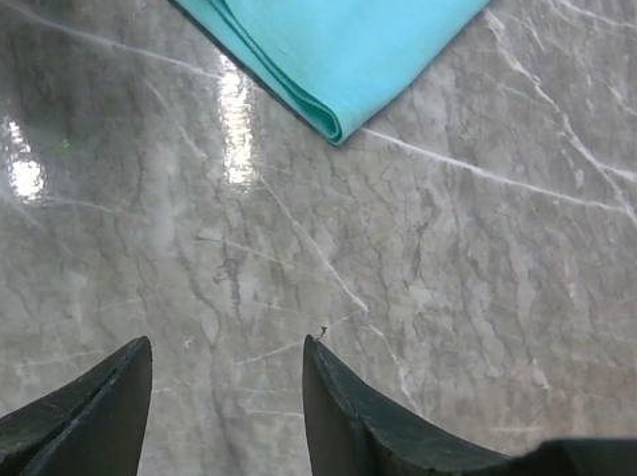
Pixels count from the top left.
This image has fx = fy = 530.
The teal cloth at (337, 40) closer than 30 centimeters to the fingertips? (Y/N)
Y.
